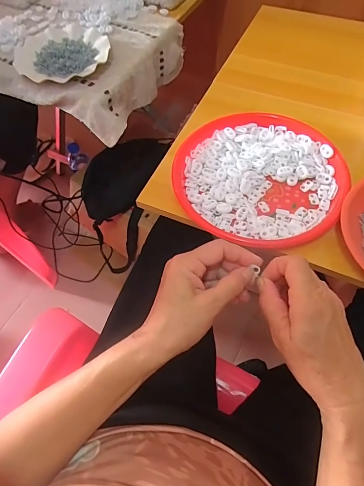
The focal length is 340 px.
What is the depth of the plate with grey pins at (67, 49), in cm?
66.4
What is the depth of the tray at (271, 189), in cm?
49.3
